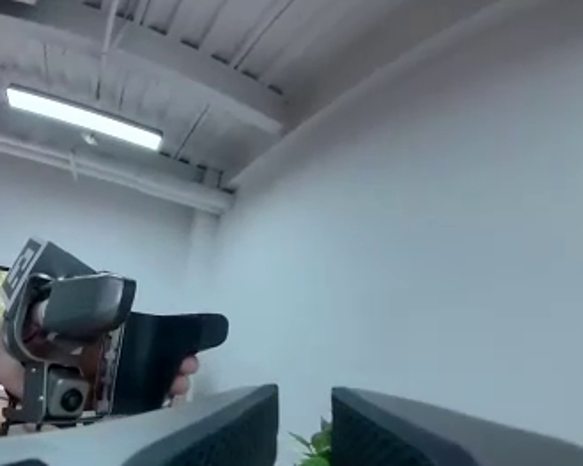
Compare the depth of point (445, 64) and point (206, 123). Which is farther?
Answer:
Out of point (445, 64) and point (206, 123), the one further from the camera is point (206, 123).
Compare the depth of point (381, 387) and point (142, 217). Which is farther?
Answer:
Out of point (381, 387) and point (142, 217), the one further from the camera is point (142, 217).
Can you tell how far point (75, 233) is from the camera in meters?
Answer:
The estimated depth of point (75, 233) from the camera is 2.41m.
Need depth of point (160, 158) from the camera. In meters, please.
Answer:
The picture puts point (160, 158) at a depth of 2.82m.
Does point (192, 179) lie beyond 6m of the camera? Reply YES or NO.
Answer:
NO
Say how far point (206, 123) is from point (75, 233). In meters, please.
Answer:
Going straight from point (206, 123) to point (75, 233) covers 1.80m.
